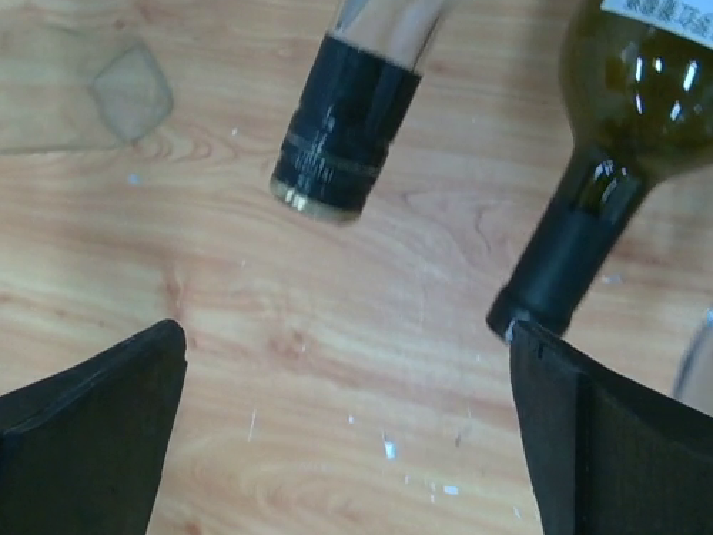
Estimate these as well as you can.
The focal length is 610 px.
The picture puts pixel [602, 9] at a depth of 18 cm.
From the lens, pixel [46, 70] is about 34 cm away.
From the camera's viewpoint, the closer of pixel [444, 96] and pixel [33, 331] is pixel [444, 96].
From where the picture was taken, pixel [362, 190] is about 17 cm away.
